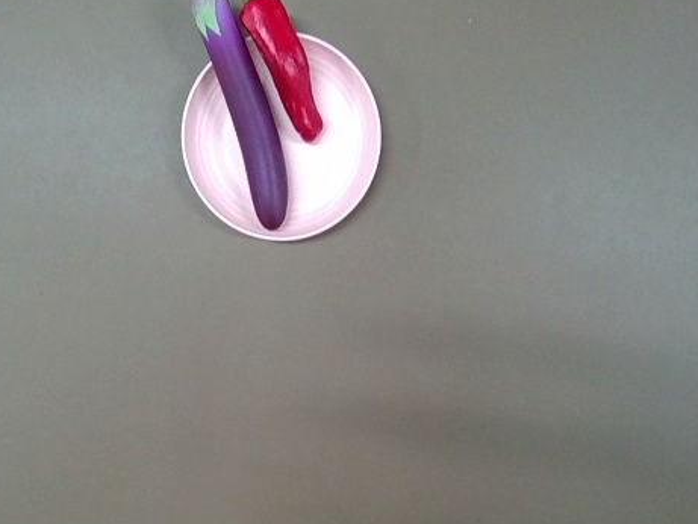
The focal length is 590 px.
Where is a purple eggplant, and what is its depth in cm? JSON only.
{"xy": [243, 90], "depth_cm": 54.3}
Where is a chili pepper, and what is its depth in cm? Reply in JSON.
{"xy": [265, 18], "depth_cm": 52.3}
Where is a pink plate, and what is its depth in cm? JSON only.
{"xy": [333, 168], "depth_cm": 60.2}
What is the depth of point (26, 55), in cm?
58.7
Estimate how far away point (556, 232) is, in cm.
62.1
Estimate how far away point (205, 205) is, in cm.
61.8
